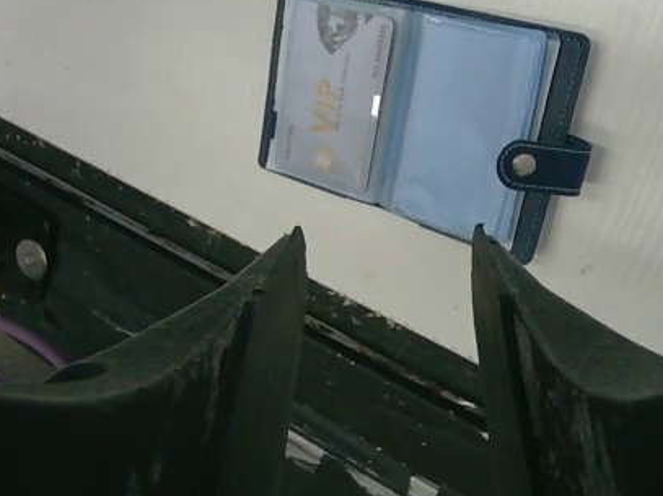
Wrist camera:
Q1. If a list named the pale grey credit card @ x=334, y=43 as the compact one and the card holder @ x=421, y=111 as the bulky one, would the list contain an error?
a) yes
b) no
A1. b

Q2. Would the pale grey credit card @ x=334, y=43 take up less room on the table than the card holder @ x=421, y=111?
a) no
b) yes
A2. b

